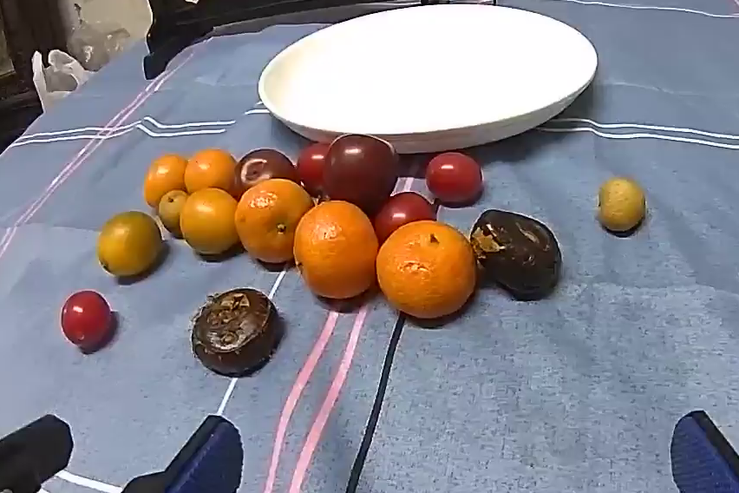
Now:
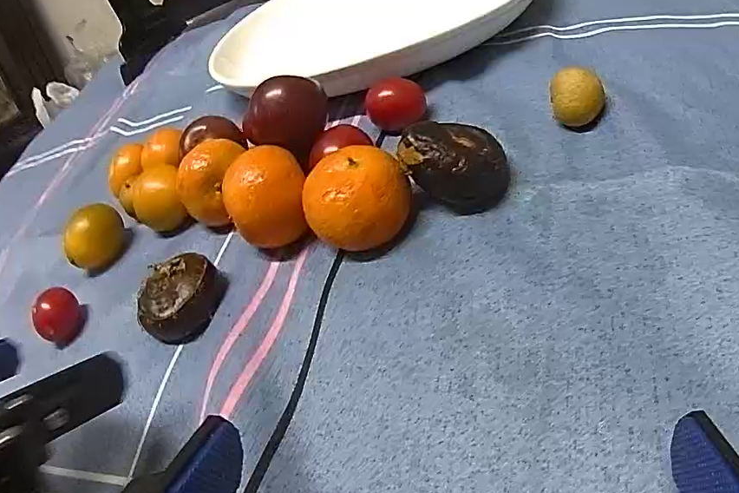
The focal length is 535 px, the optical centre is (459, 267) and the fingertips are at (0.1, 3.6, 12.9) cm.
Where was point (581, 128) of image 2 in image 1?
[620, 233]
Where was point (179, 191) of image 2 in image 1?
[237, 223]
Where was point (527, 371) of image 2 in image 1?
[577, 448]
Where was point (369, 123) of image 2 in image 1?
[425, 189]
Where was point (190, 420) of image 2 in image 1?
[258, 456]
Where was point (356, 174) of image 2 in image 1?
[437, 252]
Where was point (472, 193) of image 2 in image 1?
[533, 285]
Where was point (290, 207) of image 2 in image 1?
[363, 268]
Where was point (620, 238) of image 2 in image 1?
[652, 342]
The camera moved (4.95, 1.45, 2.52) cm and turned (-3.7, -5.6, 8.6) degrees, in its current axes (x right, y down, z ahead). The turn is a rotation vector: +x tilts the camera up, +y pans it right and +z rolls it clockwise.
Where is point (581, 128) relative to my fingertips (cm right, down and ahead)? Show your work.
Match in image 1: (620, 233)
Lens distortion: small
With the camera's turn undone = (620, 233) rotated by (3.7, 5.6, -8.6) degrees = (670, 168)
Parallax in x = 670 - 581 = 89 px
Pixels from centre = 670 - 459 = 211 px
Depth = (focal length * move right - pixels from centre * move ahead) / parallax = (535 * 4.95 - 211 * 2.52) / 89 = (2648.25 - 531.72) / 89 = 2116.53 / 89 = 23.8 cm
Right of the camera: about 5.7 cm
Down from the camera: about -6.4 cm
From the fingertips = (right, down, depth) - fingertips = (5.7, -6.4, 23.8) - (0.1, 3.6, 12.9) = (5.6, -10.0, 10.9) cm
Between the fingers? no
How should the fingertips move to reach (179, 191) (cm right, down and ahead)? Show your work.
Match in image 1: (237, 223)
Lens distortion: too large to triangulate
Depth: about 24.0 cm
Right of the camera: about -14.0 cm
Down from the camera: about -3.8 cm
From the fingertips = (right, down, depth) - fingertips = (-14.0, -3.8, 24.0) - (0.1, 3.6, 12.9) = (-14.1, -7.4, 11.1) cm
Between the fingers? no
